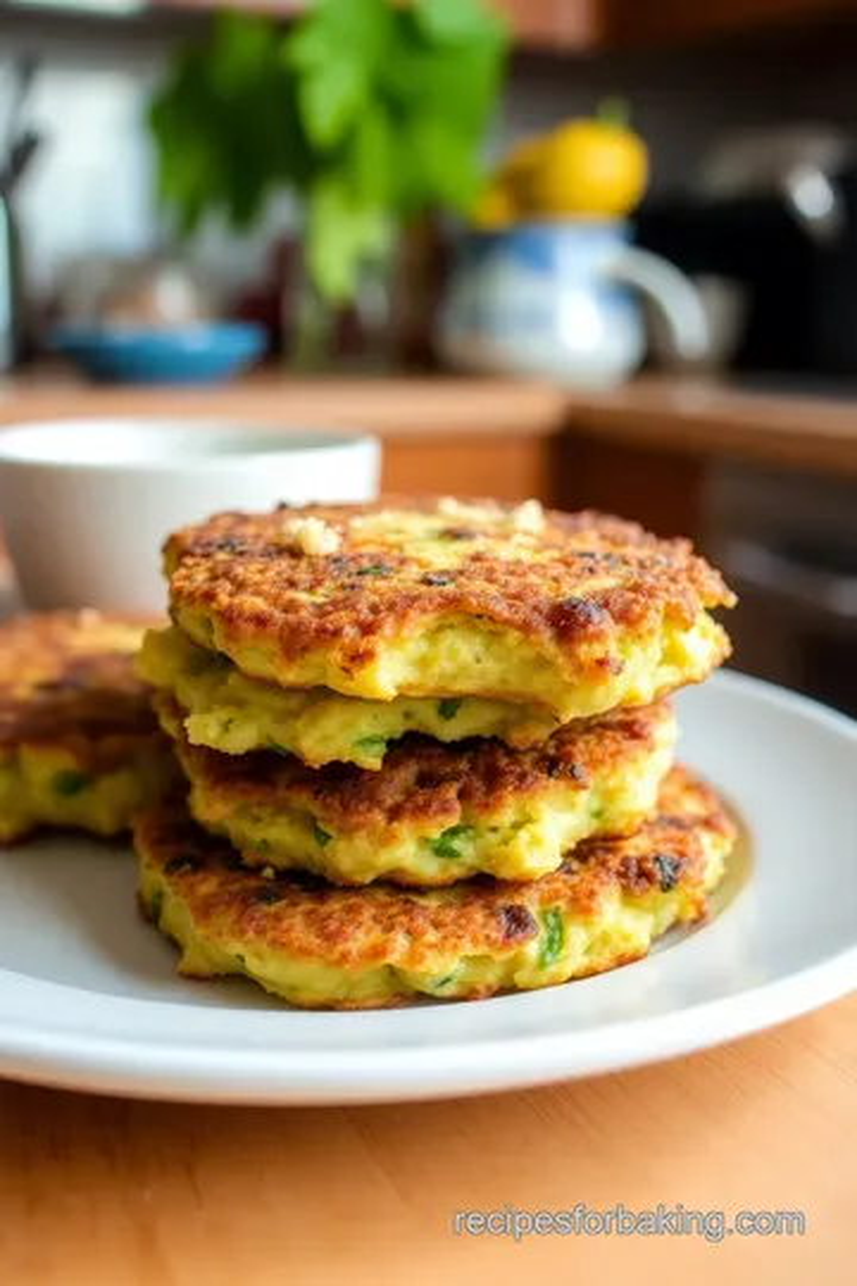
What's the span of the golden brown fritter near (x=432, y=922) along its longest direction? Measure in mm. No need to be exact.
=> close to 84 mm
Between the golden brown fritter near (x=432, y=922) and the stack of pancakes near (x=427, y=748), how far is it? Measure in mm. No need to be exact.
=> 29 mm
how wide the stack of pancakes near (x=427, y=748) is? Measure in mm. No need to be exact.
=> I'd estimate 93 mm.
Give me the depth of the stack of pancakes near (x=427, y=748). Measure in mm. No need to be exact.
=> Approximately 379 mm.
